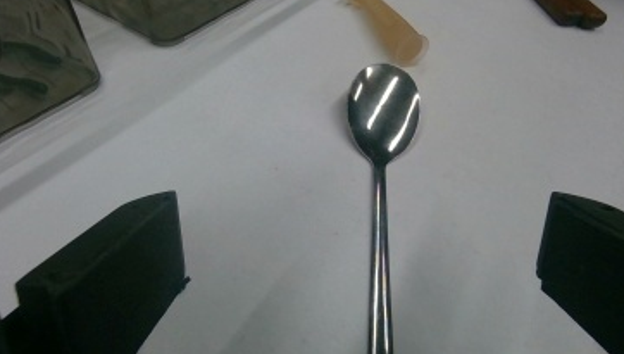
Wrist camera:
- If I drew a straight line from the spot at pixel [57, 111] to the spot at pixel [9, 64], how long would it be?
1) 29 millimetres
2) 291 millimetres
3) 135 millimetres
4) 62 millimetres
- 1
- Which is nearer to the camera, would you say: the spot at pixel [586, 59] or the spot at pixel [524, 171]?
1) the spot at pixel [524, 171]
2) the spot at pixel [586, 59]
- 1
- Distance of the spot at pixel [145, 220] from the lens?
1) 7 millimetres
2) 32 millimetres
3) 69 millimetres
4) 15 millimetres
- 3
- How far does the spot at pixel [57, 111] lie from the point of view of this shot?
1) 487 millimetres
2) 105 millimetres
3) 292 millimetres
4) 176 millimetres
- 4
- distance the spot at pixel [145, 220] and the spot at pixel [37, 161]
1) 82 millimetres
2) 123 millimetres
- 2
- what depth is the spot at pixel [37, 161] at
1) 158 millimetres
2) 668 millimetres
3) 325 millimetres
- 1
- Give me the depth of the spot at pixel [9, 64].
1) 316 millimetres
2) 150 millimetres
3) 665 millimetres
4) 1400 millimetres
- 2
